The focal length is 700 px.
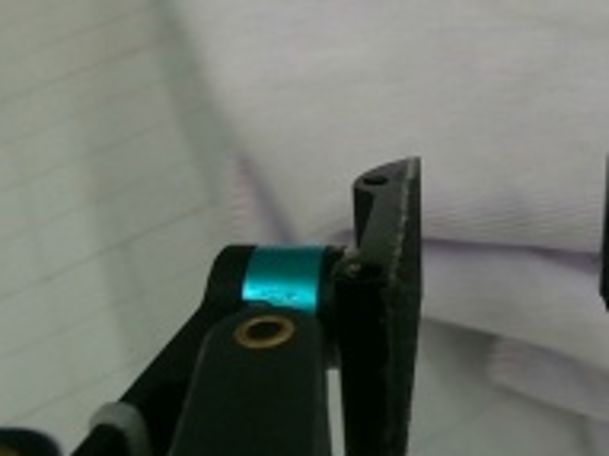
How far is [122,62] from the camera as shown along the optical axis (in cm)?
27.0

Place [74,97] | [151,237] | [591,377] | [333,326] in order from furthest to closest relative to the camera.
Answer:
[74,97]
[151,237]
[591,377]
[333,326]

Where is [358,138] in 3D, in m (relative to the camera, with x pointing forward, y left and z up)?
(0.204, -0.016, 0.026)

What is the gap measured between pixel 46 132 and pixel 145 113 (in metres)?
0.034

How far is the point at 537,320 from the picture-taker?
0.173 metres

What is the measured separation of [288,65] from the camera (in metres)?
0.223

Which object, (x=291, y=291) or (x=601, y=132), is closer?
(x=291, y=291)

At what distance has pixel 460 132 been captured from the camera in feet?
0.657

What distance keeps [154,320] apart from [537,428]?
0.113 m

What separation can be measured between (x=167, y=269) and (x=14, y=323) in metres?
0.045

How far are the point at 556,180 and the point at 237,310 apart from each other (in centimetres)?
13.4

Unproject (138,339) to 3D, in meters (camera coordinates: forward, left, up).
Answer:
(0.213, 0.046, -0.032)

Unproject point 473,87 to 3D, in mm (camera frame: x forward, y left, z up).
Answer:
(210, -53, 44)

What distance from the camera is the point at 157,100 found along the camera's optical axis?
25.8 centimetres

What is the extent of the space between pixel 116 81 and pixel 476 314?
0.528 feet

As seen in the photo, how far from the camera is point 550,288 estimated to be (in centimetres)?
17.5

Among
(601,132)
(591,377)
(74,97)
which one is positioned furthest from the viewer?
(74,97)

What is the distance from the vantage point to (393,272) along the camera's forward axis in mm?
76

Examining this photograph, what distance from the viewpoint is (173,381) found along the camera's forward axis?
0.246ft

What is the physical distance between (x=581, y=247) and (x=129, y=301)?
132 millimetres

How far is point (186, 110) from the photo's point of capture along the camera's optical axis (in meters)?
0.253

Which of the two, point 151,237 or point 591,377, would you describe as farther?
point 151,237

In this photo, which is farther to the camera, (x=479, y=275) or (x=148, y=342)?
(x=148, y=342)
